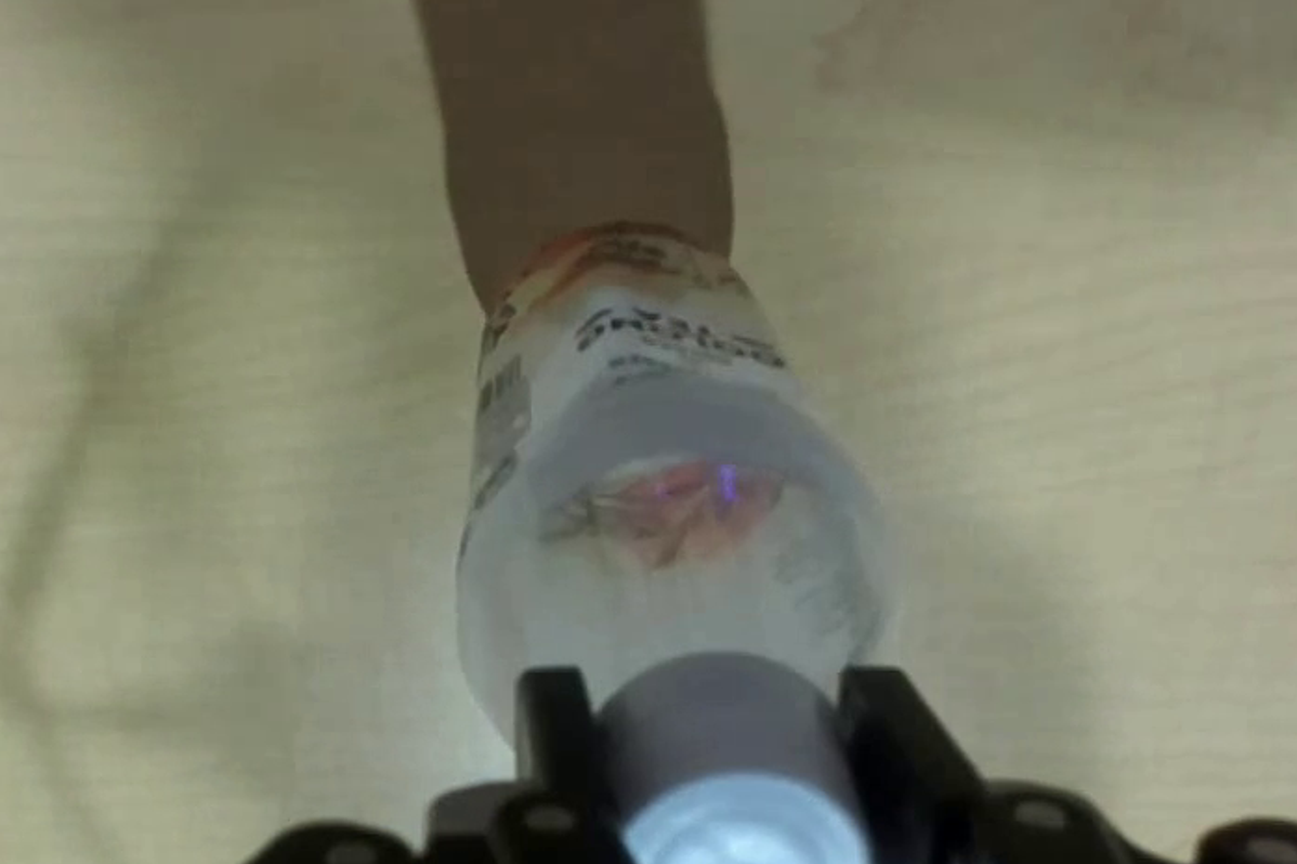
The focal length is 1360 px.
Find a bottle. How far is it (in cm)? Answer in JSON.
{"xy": [669, 537], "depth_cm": 18.0}
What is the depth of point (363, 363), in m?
0.362
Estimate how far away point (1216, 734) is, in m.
0.411
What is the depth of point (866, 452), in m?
0.371
